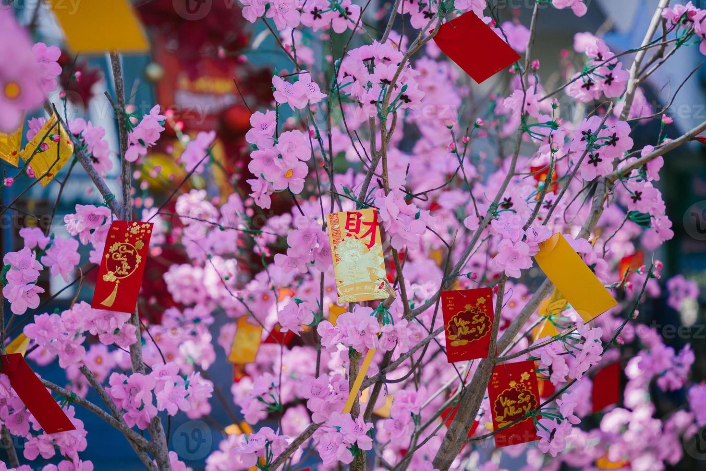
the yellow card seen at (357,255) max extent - 0.105 meters.
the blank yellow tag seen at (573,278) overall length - 0.109 meters.
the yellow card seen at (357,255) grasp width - 0.057 meters.
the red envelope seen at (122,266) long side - 0.116 meters.
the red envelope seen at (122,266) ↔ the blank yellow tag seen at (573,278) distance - 0.557 meters.
